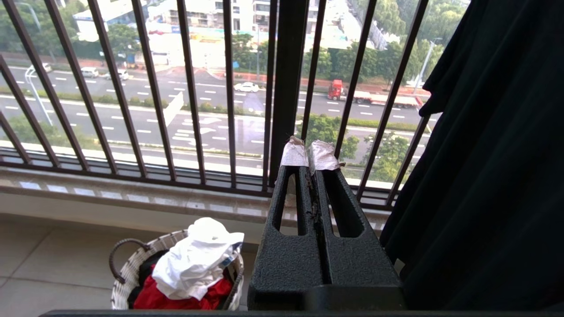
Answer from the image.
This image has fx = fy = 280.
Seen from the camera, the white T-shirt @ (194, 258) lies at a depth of 80.6 cm.
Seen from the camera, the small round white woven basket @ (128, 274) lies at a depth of 90.5 cm.
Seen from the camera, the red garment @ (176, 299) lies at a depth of 81.2 cm.
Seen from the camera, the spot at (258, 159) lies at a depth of 117.5 cm.
